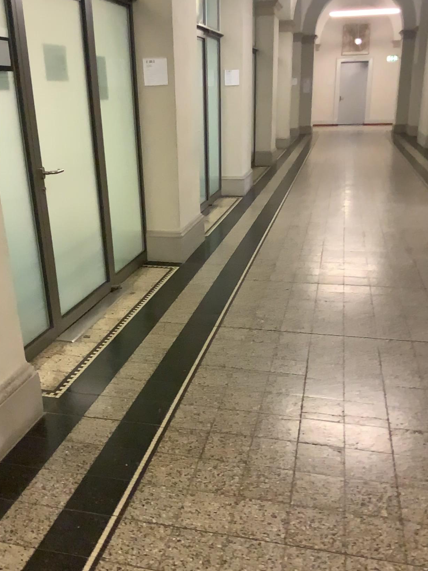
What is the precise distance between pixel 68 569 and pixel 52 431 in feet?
2.80

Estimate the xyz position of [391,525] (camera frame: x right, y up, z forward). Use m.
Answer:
(0.63, -0.86, 1.98)

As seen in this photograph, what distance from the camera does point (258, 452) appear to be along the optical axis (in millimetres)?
2394

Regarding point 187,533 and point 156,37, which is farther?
point 156,37

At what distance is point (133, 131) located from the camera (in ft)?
16.0

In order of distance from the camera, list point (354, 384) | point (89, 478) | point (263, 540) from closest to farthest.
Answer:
point (263, 540)
point (89, 478)
point (354, 384)

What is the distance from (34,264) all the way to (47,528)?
5.65 ft

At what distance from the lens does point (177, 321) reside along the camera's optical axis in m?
3.79

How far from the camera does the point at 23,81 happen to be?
9.67ft

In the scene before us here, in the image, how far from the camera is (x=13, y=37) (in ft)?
9.31

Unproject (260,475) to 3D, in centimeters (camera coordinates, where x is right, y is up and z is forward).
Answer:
(19, -78, 225)

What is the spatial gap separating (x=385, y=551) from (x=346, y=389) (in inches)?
42.7

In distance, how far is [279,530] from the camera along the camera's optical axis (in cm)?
196

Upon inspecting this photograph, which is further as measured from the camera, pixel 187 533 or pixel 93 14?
pixel 93 14

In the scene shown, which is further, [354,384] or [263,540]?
[354,384]

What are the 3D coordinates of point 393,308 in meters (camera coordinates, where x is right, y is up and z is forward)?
(1.26, -0.17, 3.91)

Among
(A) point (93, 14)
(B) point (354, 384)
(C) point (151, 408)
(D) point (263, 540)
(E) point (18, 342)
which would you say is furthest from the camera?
(A) point (93, 14)

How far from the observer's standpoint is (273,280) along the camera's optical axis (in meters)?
4.57

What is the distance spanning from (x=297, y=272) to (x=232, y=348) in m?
1.58

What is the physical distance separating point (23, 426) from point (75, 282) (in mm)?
1515

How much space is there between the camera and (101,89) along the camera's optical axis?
13.2ft

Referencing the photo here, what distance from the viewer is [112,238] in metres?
4.47

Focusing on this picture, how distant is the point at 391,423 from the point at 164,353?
53.8 inches
